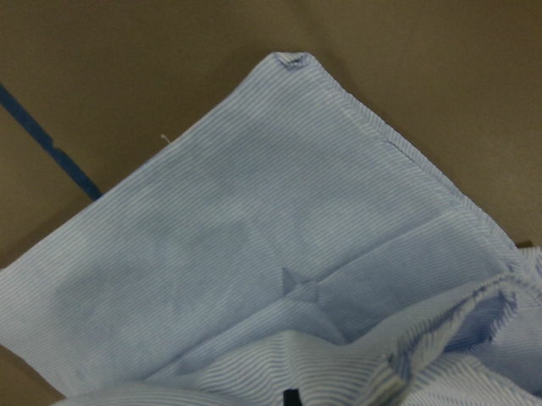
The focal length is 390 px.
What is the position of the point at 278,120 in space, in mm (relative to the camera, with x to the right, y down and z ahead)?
(3, -46, 223)

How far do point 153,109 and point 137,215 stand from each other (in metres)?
0.066

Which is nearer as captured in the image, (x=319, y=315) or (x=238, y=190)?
(x=238, y=190)

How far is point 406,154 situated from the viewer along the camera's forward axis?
9.02 inches

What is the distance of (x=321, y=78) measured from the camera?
0.711 feet

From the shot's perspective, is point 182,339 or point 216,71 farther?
point 182,339

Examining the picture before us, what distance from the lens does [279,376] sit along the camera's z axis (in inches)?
8.28

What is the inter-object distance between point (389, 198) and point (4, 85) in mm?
243

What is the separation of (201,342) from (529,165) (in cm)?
24.8

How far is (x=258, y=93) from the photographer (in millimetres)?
216

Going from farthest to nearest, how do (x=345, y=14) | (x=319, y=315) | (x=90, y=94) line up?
(x=319, y=315), (x=90, y=94), (x=345, y=14)

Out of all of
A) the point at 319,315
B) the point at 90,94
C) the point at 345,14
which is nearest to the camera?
the point at 345,14

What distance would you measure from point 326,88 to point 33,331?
0.272 m

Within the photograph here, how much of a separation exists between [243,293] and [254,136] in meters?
0.111

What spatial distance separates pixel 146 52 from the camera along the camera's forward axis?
0.224m

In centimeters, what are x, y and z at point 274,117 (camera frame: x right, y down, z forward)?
(0.2, -4.8, 22.2)

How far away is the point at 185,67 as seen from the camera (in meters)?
0.226

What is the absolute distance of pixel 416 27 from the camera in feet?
0.699

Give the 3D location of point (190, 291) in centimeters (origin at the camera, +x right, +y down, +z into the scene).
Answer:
(-5.6, 6.2, 27.0)

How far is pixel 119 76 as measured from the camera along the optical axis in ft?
0.753

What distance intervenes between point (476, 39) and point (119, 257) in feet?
0.822

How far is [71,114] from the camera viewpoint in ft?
0.784

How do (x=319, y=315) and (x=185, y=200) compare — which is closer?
(x=185, y=200)
